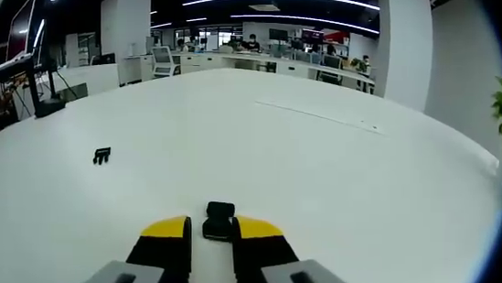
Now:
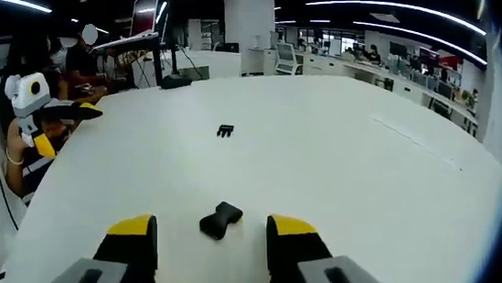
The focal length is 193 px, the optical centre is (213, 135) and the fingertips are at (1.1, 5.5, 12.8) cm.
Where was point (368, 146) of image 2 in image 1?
[266, 133]
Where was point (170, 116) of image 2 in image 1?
[45, 150]
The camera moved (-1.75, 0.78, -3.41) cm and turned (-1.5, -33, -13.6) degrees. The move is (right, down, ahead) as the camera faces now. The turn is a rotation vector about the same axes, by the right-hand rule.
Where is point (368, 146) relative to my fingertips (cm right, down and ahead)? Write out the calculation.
Match in image 1: (266, 133)
Lens distortion: too large to triangulate
Depth by eye ≈ 21.6 cm
Right of the camera ≈ 22.7 cm
Down from the camera ≈ 1.7 cm
Offset = (right, down, depth) - fingertips = (22.7, 1.7, 21.6) - (1.1, 5.5, 12.8) = (21.6, -3.8, 8.8) cm
Would closing now pinch that exact spot? no
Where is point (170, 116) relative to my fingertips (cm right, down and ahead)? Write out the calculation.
Match in image 1: (45, 150)
Lens distortion: too large to triangulate
Depth by eye ≈ 34.4 cm
Right of the camera ≈ -7.8 cm
Down from the camera ≈ -3.5 cm
Offset = (right, down, depth) - fingertips = (-7.8, -3.5, 34.4) - (1.1, 5.5, 12.8) = (-8.9, -9.0, 21.6) cm
Would closing now pinch that exact spot? no
